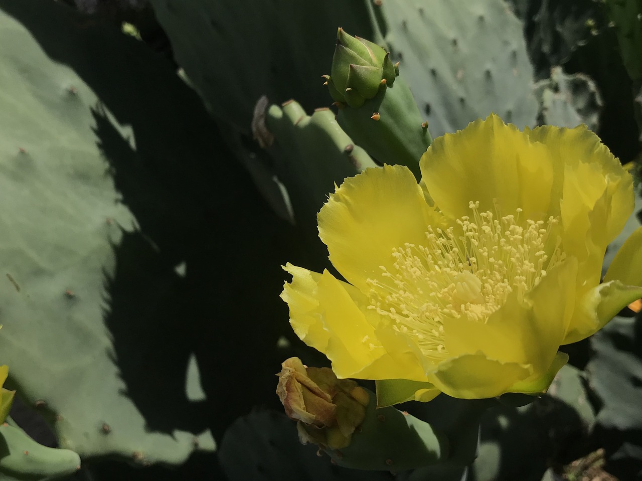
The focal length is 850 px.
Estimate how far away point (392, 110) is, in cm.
21.6
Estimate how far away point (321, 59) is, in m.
0.287
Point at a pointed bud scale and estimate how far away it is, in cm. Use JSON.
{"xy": [343, 64], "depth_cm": 20.7}
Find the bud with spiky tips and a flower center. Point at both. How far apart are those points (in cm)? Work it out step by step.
Bud with spiky tips: at (376, 104), depth ~ 21.4 cm
Flower center: at (462, 273), depth ~ 21.1 cm
Difference in the image plane ~ 4.7 cm
Depth difference = 21.4 - 21.1 = 0.3 cm
Distance = sqrt(difference in the image plane**2 + depth difference**2) = sqrt(4.7**2 + 0.3**2) = 4.7 cm
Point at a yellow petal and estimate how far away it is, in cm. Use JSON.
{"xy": [340, 325], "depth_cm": 19.0}
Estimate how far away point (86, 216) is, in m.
0.277
